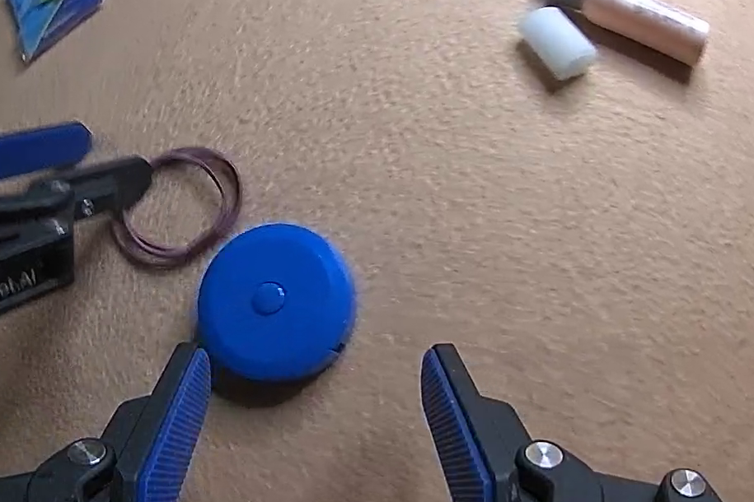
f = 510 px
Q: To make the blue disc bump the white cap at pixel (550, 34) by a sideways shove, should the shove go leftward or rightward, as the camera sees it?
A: rightward
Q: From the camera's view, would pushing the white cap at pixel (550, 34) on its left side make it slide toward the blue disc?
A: no
